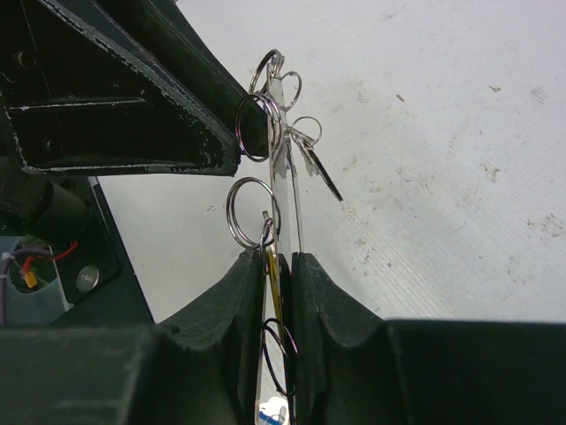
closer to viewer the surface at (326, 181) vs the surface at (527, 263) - The surface at (527, 263).
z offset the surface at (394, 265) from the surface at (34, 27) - 21.6 cm.
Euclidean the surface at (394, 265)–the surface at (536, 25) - 30.1 cm.
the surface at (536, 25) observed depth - 39.7 cm.
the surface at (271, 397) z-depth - 33.0 cm.
